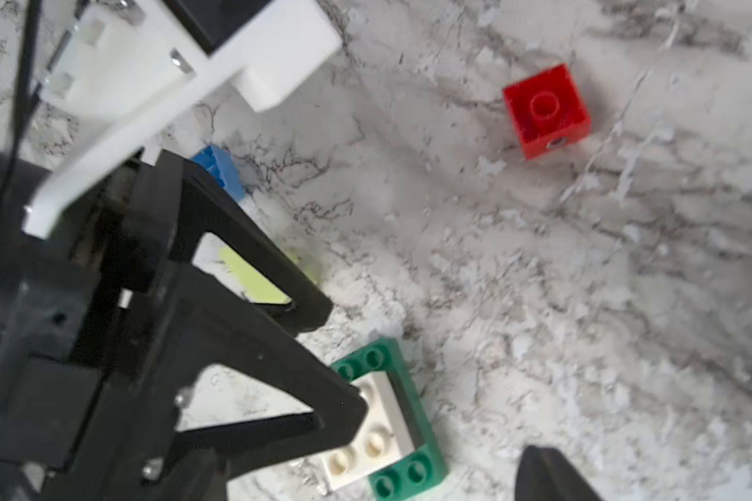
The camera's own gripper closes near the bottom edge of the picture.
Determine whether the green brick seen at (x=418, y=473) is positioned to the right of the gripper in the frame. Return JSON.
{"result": true}
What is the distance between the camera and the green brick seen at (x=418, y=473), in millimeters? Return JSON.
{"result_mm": 232}
